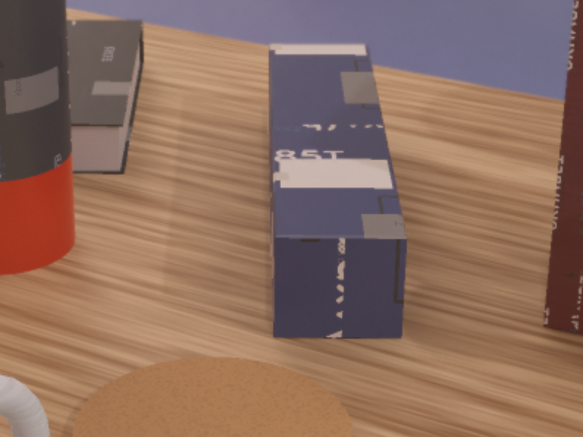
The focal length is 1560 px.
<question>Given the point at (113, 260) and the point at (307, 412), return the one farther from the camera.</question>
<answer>the point at (113, 260)</answer>
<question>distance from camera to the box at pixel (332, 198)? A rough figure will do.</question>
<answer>58 centimeters</answer>
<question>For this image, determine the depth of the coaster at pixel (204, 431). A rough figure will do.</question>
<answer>51 centimeters</answer>
